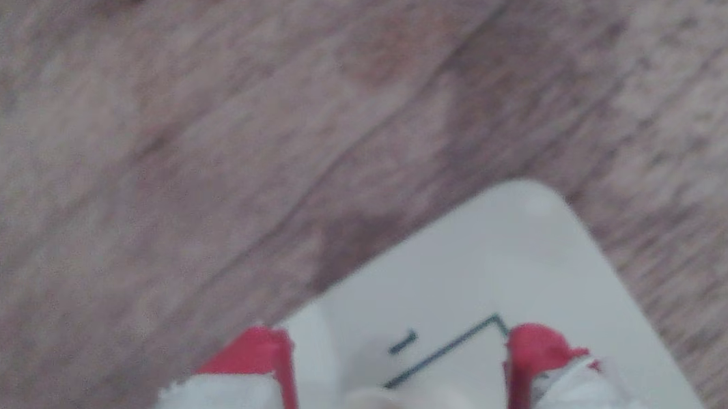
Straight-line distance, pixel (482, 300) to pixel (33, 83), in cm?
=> 15.6 cm
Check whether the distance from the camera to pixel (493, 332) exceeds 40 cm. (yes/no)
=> No
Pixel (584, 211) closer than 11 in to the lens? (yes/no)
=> Yes
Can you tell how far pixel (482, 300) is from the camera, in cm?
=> 16.9 cm
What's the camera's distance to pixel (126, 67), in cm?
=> 22.6 cm
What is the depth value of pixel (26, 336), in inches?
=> 8.3 in
